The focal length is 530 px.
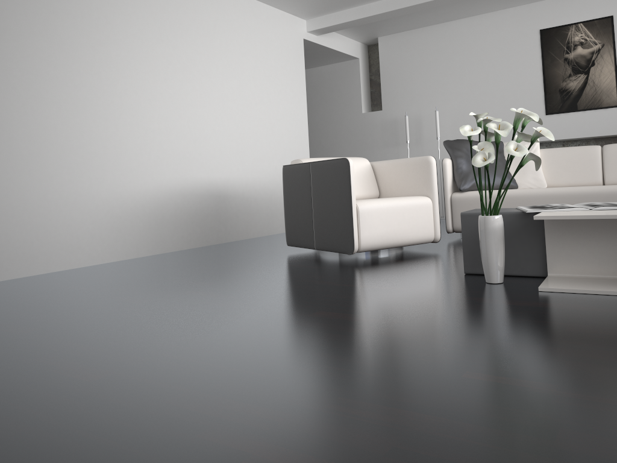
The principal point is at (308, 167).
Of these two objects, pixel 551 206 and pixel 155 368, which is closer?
pixel 155 368

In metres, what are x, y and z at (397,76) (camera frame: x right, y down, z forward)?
(1.21, -1.24, 7.20)

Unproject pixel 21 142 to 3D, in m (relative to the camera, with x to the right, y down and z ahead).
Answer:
(-1.89, -0.17, 3.49)

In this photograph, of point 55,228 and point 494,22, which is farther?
point 494,22

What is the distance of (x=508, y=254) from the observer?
2590 millimetres

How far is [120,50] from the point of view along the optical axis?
4.18 meters

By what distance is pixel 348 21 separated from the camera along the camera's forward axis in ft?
20.0

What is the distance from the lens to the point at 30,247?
3.49 m

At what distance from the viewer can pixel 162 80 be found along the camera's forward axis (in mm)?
4515

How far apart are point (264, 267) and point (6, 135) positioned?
1.86 m

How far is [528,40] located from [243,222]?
13.0 feet

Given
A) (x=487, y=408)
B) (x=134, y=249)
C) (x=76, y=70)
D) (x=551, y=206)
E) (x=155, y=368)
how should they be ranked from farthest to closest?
(x=134, y=249), (x=76, y=70), (x=551, y=206), (x=155, y=368), (x=487, y=408)

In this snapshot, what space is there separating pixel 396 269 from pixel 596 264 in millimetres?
1011

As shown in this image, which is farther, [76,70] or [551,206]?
[76,70]

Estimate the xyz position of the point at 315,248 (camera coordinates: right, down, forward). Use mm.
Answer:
(48, 556, 3677)

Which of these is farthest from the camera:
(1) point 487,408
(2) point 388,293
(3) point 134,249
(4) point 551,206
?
(3) point 134,249

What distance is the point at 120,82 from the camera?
4160 millimetres

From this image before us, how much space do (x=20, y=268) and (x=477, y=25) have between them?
5.62 meters

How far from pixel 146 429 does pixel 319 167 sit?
258cm

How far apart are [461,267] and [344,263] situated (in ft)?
2.40

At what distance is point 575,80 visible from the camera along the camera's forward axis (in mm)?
5975

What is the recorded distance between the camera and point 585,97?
592cm

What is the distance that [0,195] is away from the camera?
11.0ft
